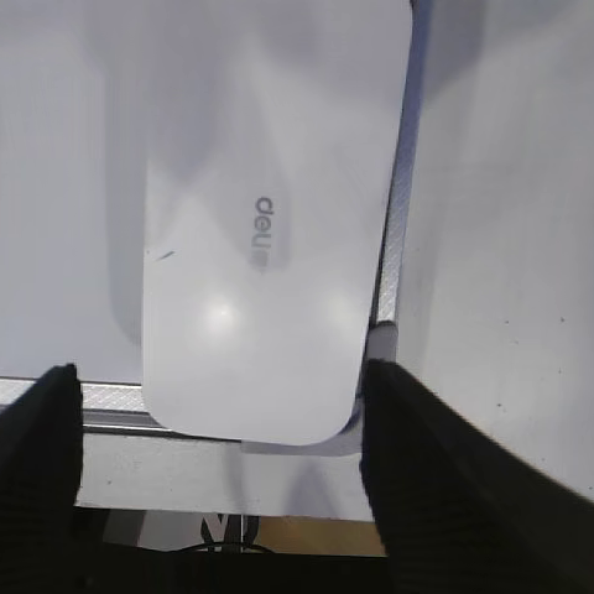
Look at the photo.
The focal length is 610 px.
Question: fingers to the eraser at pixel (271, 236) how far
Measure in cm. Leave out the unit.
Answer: 5.0

